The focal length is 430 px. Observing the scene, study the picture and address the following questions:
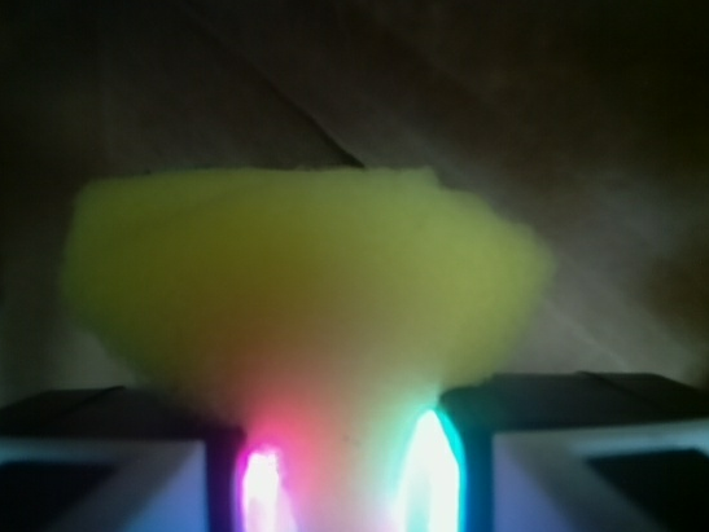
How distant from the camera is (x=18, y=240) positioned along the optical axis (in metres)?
0.079

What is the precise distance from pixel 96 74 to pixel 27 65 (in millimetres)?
13

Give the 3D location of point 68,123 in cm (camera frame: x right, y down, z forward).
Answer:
(-5.7, -2.8, 7.9)

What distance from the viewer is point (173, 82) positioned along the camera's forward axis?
0.082 meters

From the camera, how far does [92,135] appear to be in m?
0.081

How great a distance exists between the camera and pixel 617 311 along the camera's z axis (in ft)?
0.305

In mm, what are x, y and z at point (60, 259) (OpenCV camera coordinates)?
(-59, -1, 81)

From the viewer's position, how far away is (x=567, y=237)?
0.298 ft

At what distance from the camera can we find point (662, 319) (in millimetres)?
92

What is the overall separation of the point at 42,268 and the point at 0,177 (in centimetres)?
2.0

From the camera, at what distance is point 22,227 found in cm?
7.9

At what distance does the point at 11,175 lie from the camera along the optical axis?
7.8 cm

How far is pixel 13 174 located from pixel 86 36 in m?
0.031

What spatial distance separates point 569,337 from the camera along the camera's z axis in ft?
0.305

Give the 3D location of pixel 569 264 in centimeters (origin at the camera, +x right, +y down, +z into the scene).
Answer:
(4.6, 0.0, 9.2)
